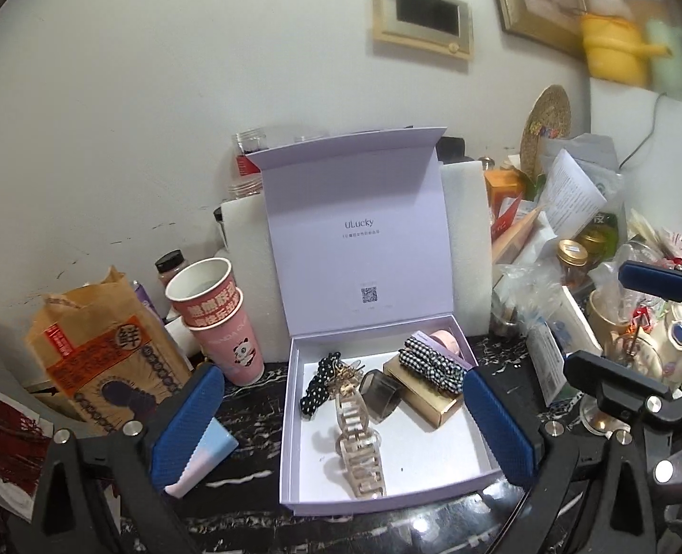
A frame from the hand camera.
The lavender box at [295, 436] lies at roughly 0.300 m from the camera.
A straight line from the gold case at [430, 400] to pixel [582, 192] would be 0.399 m long.
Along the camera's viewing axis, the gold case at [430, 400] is 0.295 m out.
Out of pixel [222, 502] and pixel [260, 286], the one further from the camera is pixel [260, 286].
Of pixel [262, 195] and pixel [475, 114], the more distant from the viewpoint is pixel [475, 114].
